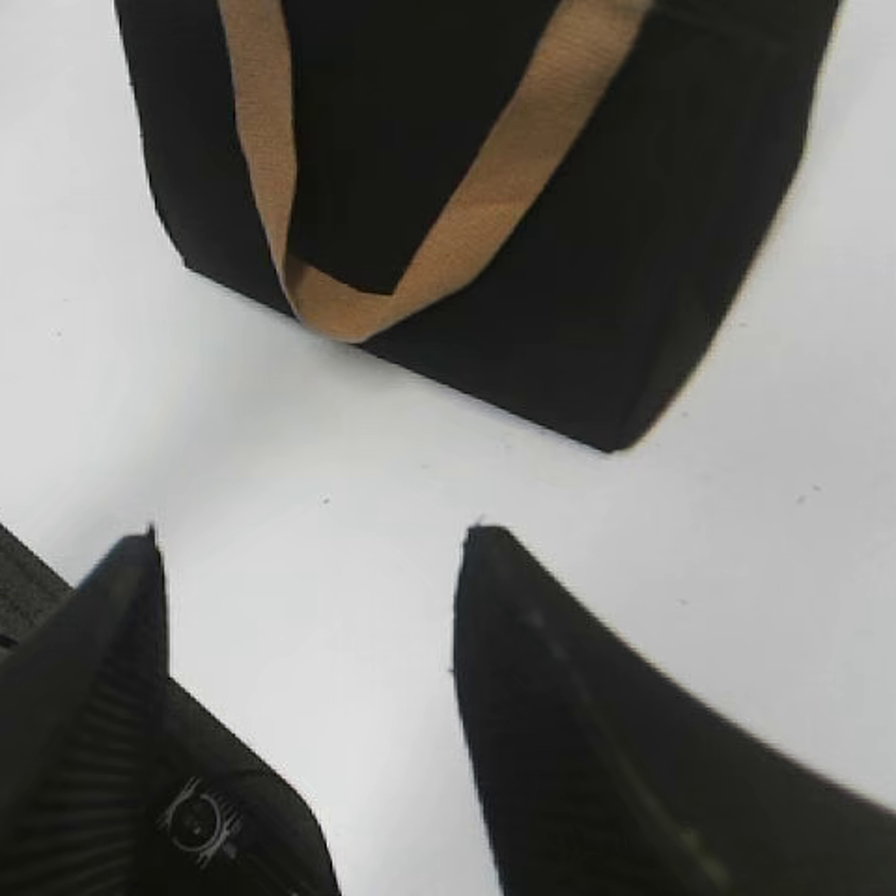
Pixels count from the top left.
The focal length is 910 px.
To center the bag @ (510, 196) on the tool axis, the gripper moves 69 millimeters to the right and 14 millimeters up.
